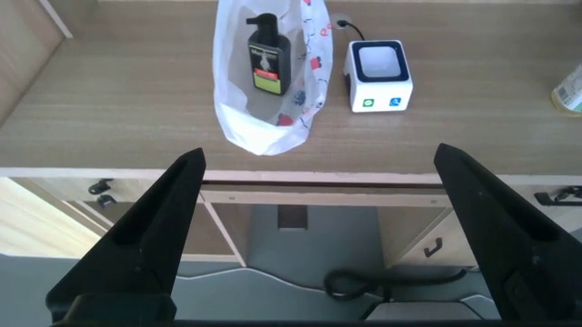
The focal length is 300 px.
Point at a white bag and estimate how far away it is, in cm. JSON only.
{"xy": [269, 127], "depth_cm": 37.7}
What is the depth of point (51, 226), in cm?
76.3
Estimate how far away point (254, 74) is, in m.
0.502
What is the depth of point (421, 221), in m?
0.737
